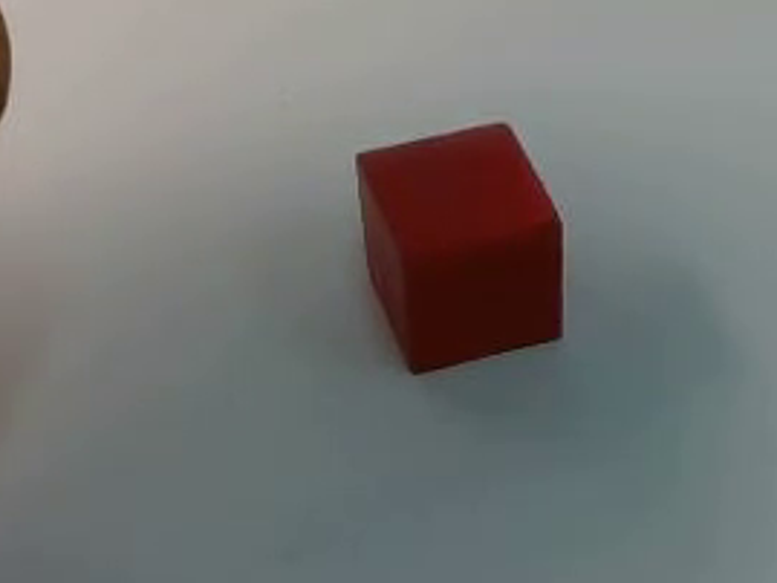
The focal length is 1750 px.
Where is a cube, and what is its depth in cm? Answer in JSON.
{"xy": [466, 235], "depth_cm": 50.3}
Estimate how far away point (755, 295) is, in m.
0.558
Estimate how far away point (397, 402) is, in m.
0.528
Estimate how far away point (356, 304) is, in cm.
55.6
